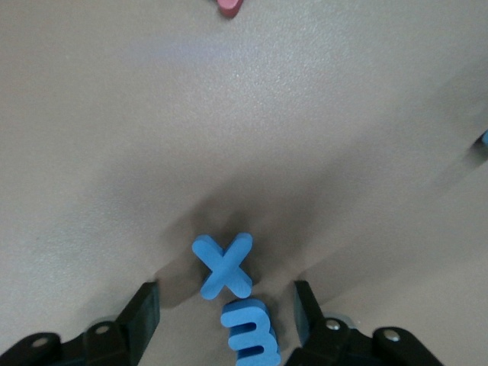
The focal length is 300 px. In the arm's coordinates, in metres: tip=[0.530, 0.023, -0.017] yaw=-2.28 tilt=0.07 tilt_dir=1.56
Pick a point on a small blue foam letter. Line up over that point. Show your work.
Small blue foam letter: pixel (253, 335)
Going straight down, the gripper lands at: (226, 291)
Error right in the image ≈ 0.016 m
Error up in the image ≈ -0.014 m
Image right, in the arm's axes = (cos(yaw), sin(yaw)) = (cos(-2.28), sin(-2.28)) = (-0.651, -0.759)
Image up, in the arm's axes = (-sin(yaw), cos(yaw)) = (0.759, -0.651)
Move = error right * image right + error up * image up = 0.016 * (-0.651, -0.759) + (-0.014) * (0.759, -0.651) = (-0.021, -0.003) m
New position = tip + move = (0.530, 0.023) + (-0.021, -0.003) = (0.509, 0.020) m
Length of the move = sqrt((-0.021)^2 + (-0.003)^2) = 0.021 m
Lined up to begin with (within 0.02 m)? 0.021 >= 0.02, so no
